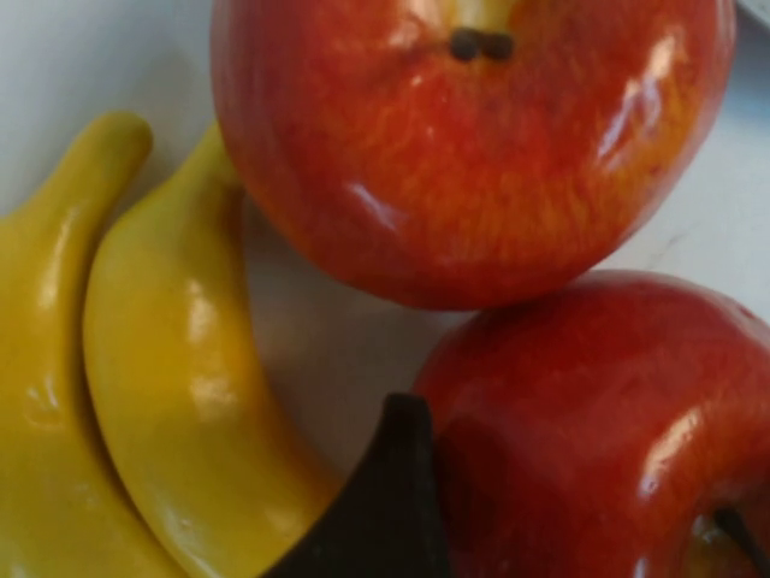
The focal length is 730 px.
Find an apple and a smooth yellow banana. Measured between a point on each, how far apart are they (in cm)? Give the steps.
Apple: at (599, 408), depth: about 10.5 cm
Smooth yellow banana: at (220, 475), depth: about 14.6 cm
Offset in the image plane: about 6.6 cm
Depth offset = 14.6 - 10.5 = 4.1 cm
Total distance = sqrt(offset in the image plane^2 + depth offset^2) = sqrt(6.6^2 + 4.1^2) = 7.8 cm
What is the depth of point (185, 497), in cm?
14.5
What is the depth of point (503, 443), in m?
0.108
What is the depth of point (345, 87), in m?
0.097
